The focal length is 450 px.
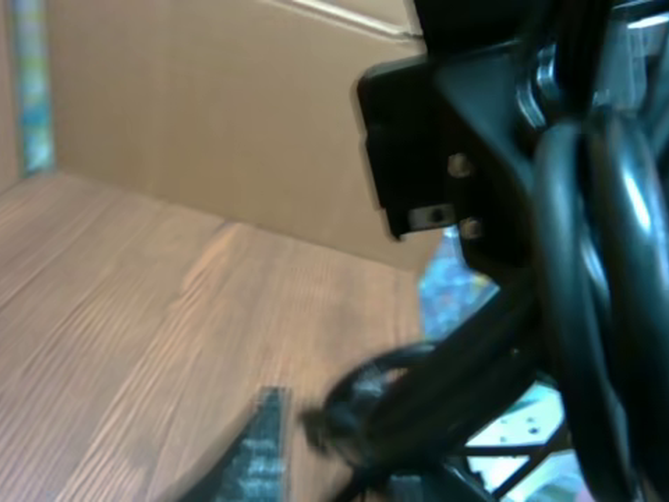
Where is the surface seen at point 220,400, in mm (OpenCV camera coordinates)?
(-150, 198, 598)

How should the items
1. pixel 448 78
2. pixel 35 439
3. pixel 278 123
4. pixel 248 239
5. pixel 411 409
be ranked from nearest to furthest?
1. pixel 411 409
2. pixel 448 78
3. pixel 35 439
4. pixel 278 123
5. pixel 248 239

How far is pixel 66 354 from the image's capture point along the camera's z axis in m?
0.589

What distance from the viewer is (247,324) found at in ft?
2.376

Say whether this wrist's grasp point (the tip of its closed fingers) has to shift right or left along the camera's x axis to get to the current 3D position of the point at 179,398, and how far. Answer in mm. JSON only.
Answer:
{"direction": "left", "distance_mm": 201}

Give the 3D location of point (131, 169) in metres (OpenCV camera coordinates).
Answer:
(-0.408, -0.164, 0.910)

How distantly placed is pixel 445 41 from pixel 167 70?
772 millimetres

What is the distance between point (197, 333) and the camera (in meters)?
0.678

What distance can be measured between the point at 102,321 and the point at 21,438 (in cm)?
18.8

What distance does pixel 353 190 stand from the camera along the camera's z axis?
88.9 centimetres

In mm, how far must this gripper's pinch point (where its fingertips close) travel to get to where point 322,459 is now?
526

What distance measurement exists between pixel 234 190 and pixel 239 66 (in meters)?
0.239

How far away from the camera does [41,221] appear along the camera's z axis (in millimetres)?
786

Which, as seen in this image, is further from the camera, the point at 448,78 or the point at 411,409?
the point at 448,78

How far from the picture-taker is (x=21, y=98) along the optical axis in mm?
808

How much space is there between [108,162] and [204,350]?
486 mm

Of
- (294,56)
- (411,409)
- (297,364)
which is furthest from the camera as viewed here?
(294,56)

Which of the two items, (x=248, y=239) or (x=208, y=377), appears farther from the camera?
(x=248, y=239)

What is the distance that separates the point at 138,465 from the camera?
1.651 feet

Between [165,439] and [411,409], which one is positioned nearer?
[411,409]

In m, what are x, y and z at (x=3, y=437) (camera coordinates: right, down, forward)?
(-0.359, 0.202, 0.488)

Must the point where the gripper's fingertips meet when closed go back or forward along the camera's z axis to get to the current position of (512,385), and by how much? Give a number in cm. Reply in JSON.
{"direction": "back", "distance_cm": 2.5}

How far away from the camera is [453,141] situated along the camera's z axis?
11.6 cm

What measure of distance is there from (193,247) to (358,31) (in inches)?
18.67

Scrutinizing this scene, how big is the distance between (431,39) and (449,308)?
0.961m

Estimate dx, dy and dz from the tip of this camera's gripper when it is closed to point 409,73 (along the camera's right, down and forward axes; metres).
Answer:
(0.023, -0.088, 0.042)

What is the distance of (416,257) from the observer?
3.158 ft
